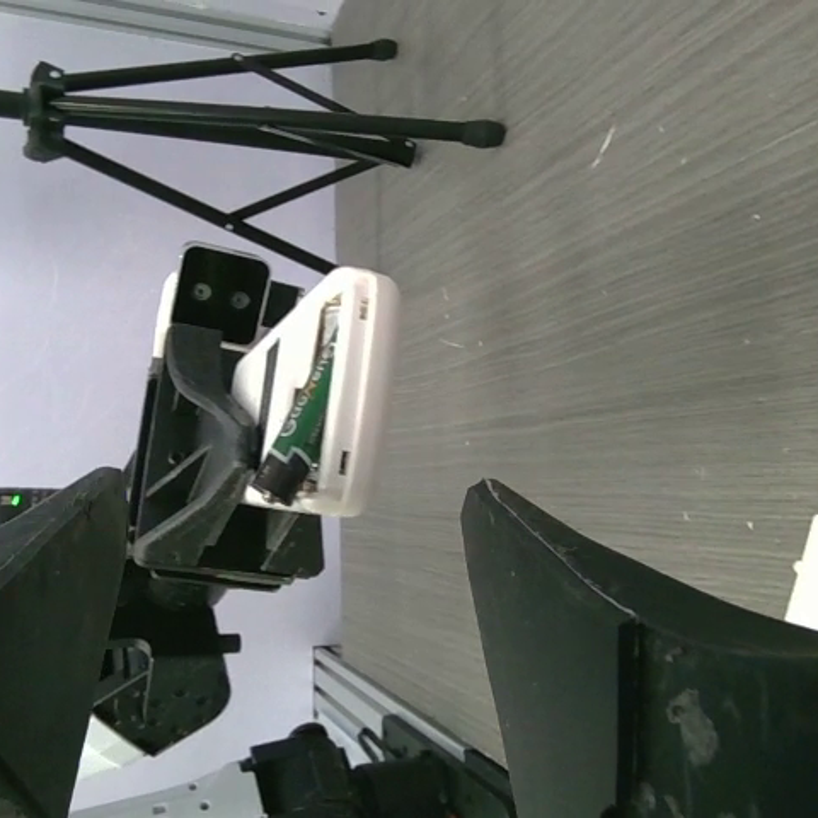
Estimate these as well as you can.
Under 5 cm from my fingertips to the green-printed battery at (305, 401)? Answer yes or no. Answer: yes
